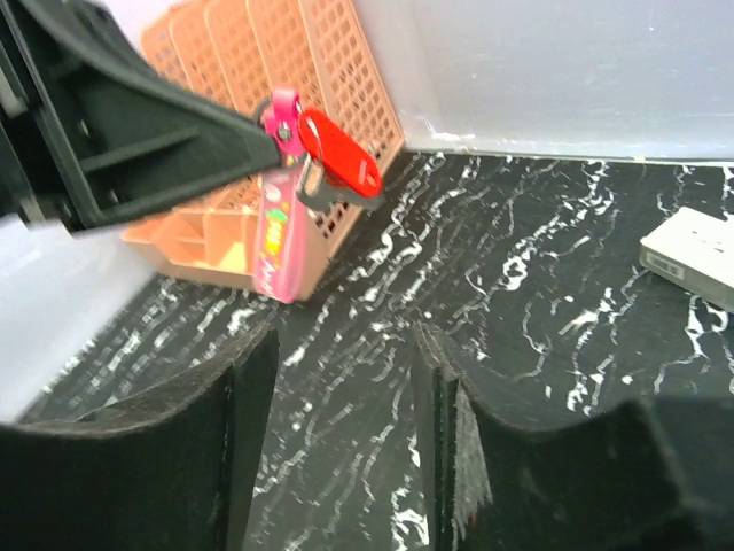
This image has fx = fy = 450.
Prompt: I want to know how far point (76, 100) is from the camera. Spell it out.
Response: Nineteen centimetres

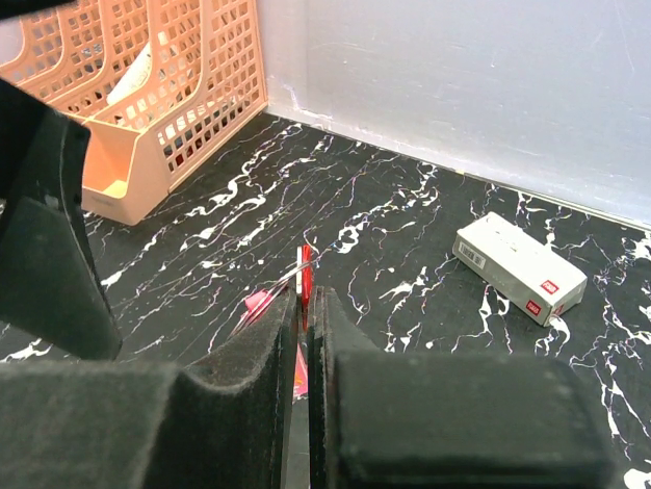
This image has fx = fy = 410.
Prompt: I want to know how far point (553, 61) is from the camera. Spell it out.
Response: Forty-three centimetres

